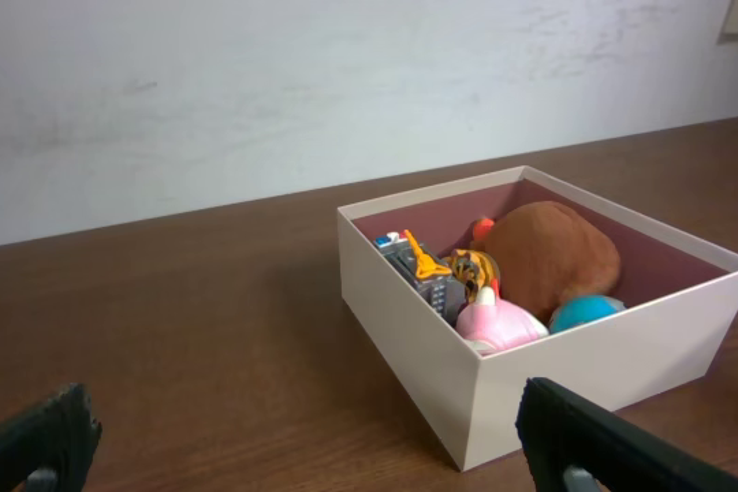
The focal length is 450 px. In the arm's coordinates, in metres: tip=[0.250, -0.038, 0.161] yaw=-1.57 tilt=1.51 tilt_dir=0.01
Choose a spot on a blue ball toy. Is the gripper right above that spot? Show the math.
Blue ball toy: at (588, 308)
Spot straight below the gripper: below the image
Error right in the image: about 0.172 m
Error up in the image: about 0.167 m
Image right, in the arm's axes = (cos(yaw), sin(yaw)) = (cos(-1.57), sin(-1.57)) = (0.001, -1.000)
Image up, in the arm's axes = (-sin(yaw), cos(yaw)) = (1.000, 0.001)
Move = error right * image right + error up * image up = 0.172 * (0.001, -1.000) + 0.167 * (1.000, 0.001) = (0.167, -0.172) m
Target = tip + move = (0.250, -0.038) + (0.167, -0.172) = (0.417, -0.210) m
Distance to move = sqrt(0.167^2 + (-0.172)^2) = 0.240 m
Lined up (within 0.02 m)? 0.240 >= 0.02, so no
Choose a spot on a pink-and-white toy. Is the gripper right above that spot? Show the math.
Pink-and-white toy: at (496, 327)
Spot straight below the gripper: below the image
Error right in the image: about 0.112 m
Error up in the image: about 0.163 m
Image right, in the arm's axes = (cos(yaw), sin(yaw)) = (cos(-1.57), sin(-1.57)) = (0.001, -1.000)
Image up, in the arm's axes = (-sin(yaw), cos(yaw)) = (1.000, 0.001)
Move = error right * image right + error up * image up = 0.112 * (0.001, -1.000) + 0.163 * (1.000, 0.001) = (0.163, -0.112) m
Target = tip + move = (0.250, -0.038) + (0.163, -0.112) = (0.413, -0.150) m
Distance to move = sqrt(0.163^2 + (-0.112)^2) = 0.198 m
Lined up (within 0.02 m)? 0.198 >= 0.02, so no
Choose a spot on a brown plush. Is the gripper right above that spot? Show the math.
Brown plush: at (554, 254)
Spot straight below the gripper: below the image
Error right in the image: about 0.167 m
Error up in the image: about 0.211 m
Image right, in the arm's axes = (cos(yaw), sin(yaw)) = (cos(-1.57), sin(-1.57)) = (0.001, -1.000)
Image up, in the arm's axes = (-sin(yaw), cos(yaw)) = (1.000, 0.001)
Move = error right * image right + error up * image up = 0.167 * (0.001, -1.000) + 0.211 * (1.000, 0.001) = (0.211, -0.167) m
Target = tip + move = (0.250, -0.038) + (0.211, -0.167) = (0.461, -0.205) m
Distance to move = sqrt(0.211^2 + (-0.167)^2) = 0.269 m
Lined up (within 0.02 m)? 0.269 >= 0.02, so no
